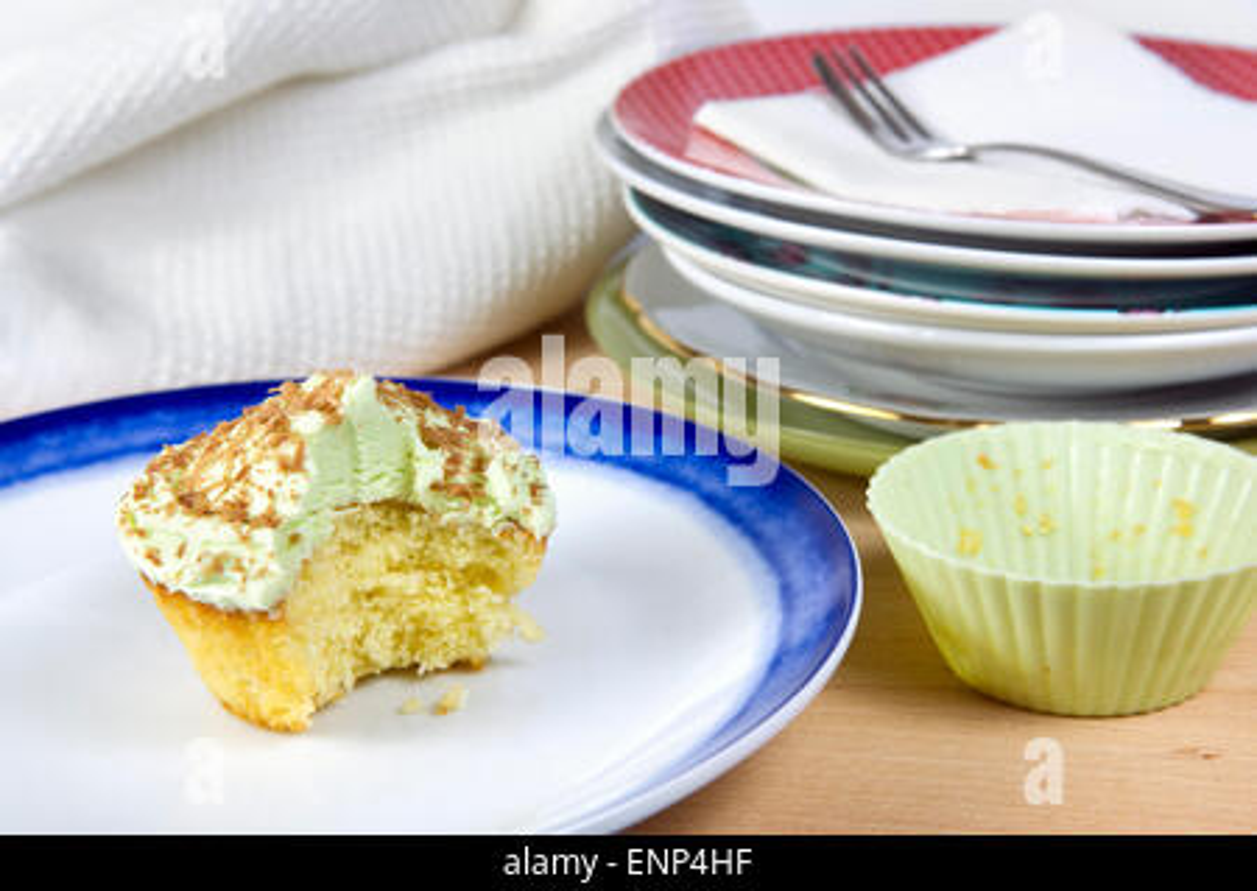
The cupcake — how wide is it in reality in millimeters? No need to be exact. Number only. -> 66
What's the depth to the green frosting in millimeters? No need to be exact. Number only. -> 391
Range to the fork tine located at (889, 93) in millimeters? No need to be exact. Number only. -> 543
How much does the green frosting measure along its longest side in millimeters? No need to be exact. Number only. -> 65
